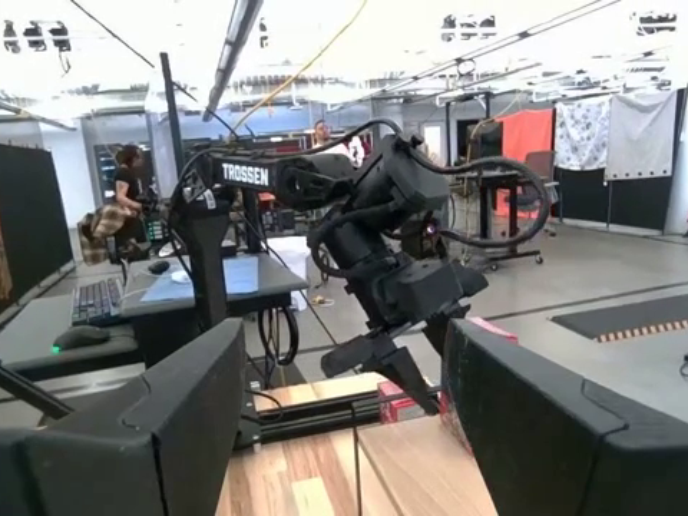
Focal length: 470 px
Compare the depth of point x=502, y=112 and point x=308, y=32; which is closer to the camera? Point x=308, y=32 is nearer the lens.
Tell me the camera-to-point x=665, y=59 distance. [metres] 5.26m, roughly.
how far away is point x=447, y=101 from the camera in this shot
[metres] Point x=447, y=101 sits about 5.31m away.
